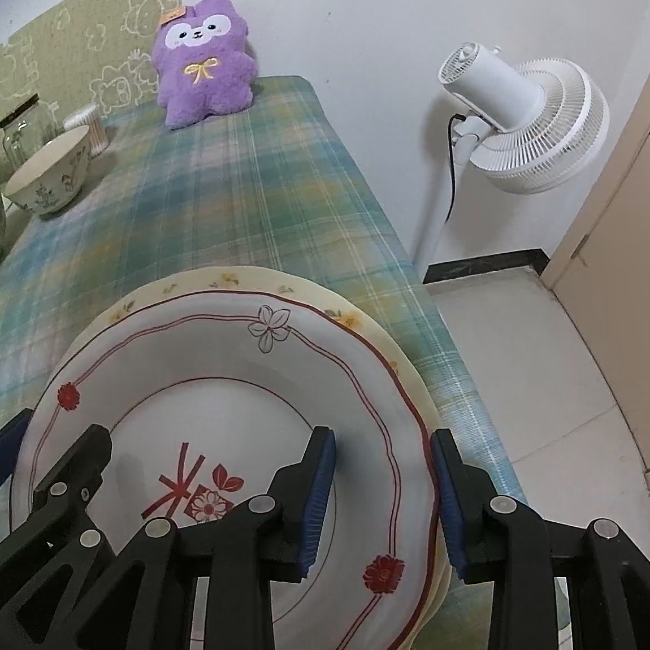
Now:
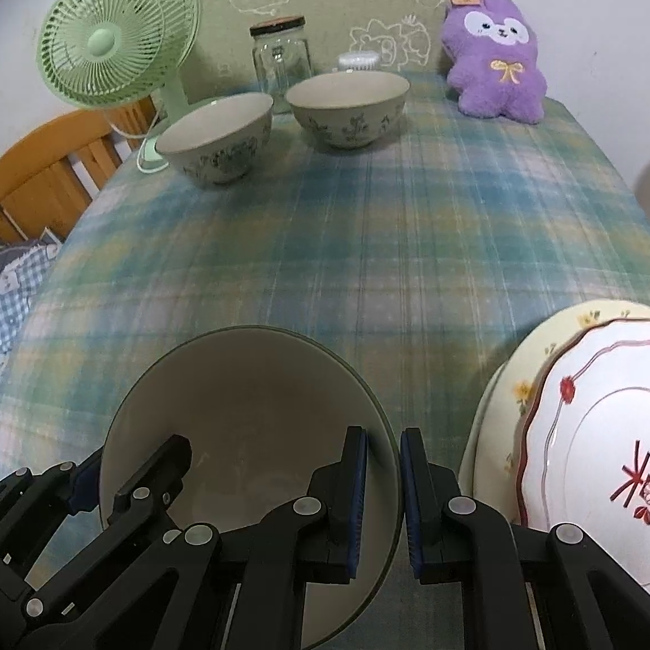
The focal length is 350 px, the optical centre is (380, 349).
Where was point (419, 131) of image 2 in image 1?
[119, 167]
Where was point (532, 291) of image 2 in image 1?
hidden
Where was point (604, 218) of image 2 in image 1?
[271, 179]
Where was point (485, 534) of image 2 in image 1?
on the gripper
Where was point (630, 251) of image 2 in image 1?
[293, 202]
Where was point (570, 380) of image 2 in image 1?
[76, 388]
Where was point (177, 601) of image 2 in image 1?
on the gripper
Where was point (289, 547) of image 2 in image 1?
on the gripper
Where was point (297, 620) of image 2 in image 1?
on the gripper
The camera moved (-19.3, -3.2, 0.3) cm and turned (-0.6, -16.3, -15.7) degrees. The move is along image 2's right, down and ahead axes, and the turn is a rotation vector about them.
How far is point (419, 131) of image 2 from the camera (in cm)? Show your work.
Same point in image 1: (119, 167)
Lens distortion: too large to triangulate
Estimated depth ≈ 34.1 cm
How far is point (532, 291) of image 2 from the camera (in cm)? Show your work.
Same point in image 1: hidden, so can't triangulate
Estimated depth ≈ 23.0 cm
